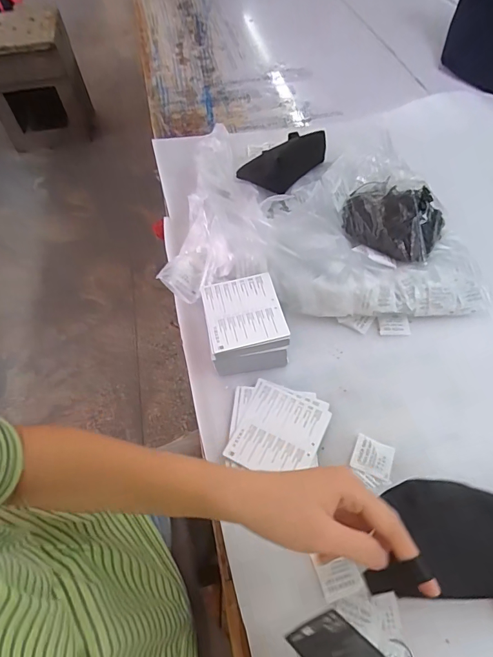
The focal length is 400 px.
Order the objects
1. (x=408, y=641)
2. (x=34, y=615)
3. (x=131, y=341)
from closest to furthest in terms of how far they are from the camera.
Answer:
1. (x=34, y=615)
2. (x=408, y=641)
3. (x=131, y=341)

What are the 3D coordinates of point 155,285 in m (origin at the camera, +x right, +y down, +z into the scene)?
(-0.369, -0.175, 1.614)

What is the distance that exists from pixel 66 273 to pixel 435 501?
1753 millimetres

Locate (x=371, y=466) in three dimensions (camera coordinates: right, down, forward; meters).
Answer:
(0.134, 0.148, 0.427)

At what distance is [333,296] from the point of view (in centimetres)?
52.2

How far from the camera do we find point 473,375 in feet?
1.615

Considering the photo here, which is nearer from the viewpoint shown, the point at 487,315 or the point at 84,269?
the point at 487,315

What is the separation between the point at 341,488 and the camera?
0.899ft

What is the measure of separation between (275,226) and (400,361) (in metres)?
0.235

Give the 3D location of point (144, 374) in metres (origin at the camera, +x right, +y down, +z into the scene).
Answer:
(-0.354, 0.161, 1.382)

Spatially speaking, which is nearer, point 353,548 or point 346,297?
point 353,548

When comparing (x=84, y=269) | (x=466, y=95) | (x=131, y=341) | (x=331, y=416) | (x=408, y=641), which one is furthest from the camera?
(x=84, y=269)

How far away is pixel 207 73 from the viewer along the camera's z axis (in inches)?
37.83

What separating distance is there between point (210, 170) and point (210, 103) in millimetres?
352

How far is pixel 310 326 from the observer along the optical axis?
0.533 meters

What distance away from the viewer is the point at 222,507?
0.275m

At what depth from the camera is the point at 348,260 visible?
1.703 ft

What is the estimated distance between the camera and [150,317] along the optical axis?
1550mm

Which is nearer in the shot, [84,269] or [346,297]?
[346,297]

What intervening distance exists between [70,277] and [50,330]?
335 millimetres

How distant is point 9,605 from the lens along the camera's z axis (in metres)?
0.228

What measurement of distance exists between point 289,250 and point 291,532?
0.342 meters

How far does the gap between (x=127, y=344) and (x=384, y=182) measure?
1127 millimetres
